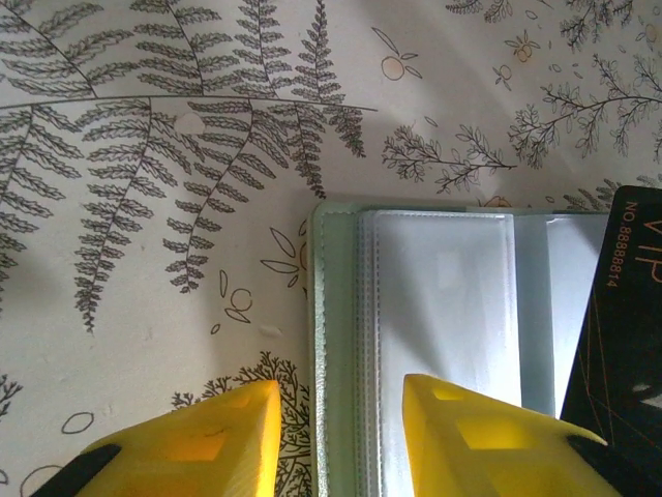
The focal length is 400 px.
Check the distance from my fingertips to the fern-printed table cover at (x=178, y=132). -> About 7.7 cm.
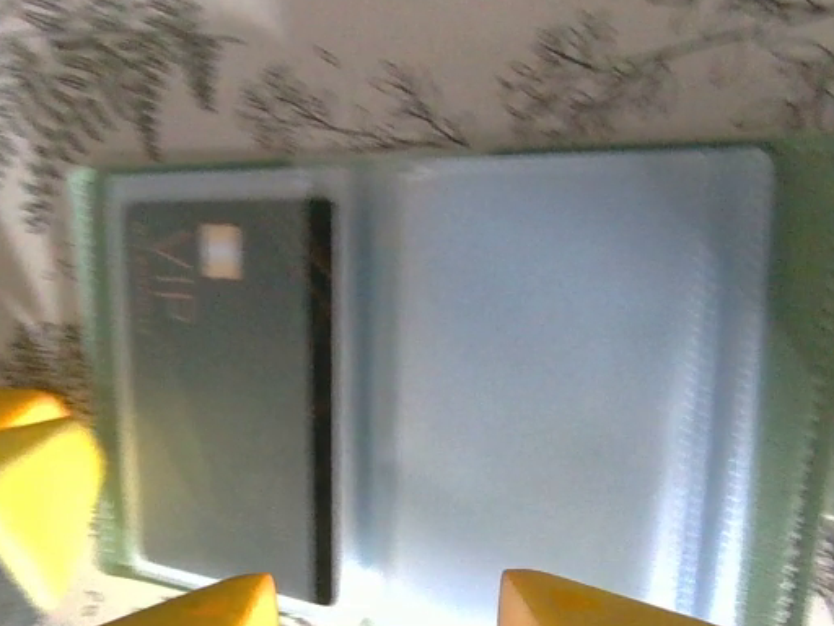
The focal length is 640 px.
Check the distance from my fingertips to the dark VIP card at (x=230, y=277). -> About 8.4 cm.
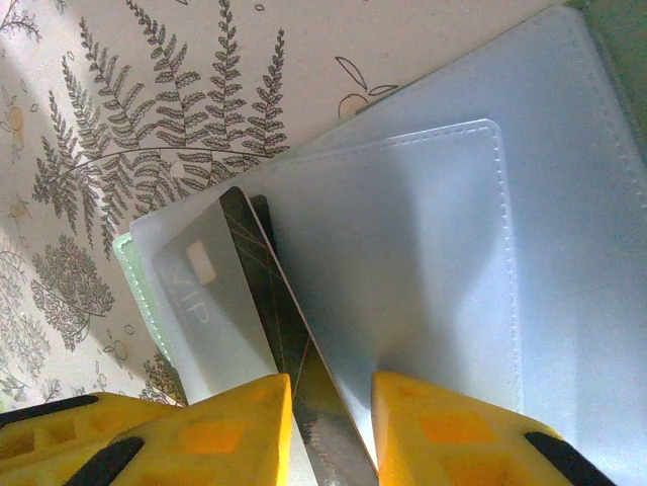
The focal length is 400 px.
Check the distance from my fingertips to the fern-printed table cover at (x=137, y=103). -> About 11.7 cm.
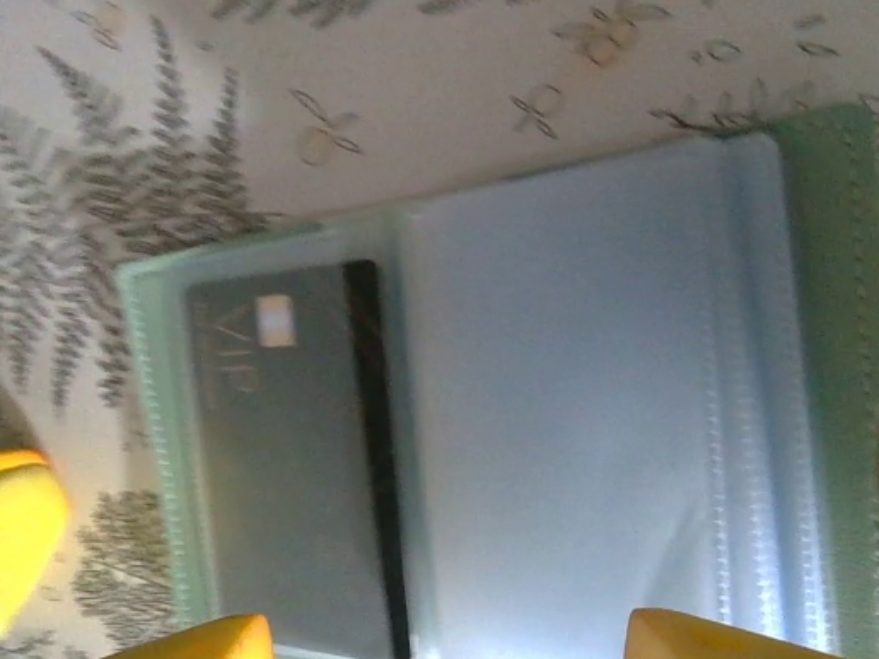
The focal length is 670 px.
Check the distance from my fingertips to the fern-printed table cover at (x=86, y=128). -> About 16.5 cm.
